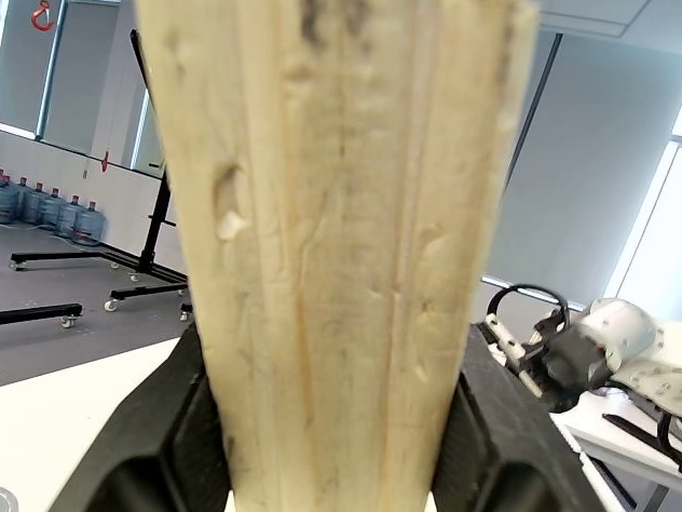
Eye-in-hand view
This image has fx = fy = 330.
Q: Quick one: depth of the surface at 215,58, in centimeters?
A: 4.6cm.
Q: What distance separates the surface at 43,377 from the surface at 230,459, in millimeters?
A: 424mm.
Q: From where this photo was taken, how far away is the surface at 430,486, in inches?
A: 2.6in.
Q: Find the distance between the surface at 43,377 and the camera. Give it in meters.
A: 0.346m.
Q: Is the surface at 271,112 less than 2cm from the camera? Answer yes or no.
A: No.
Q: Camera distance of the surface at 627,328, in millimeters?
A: 267mm.
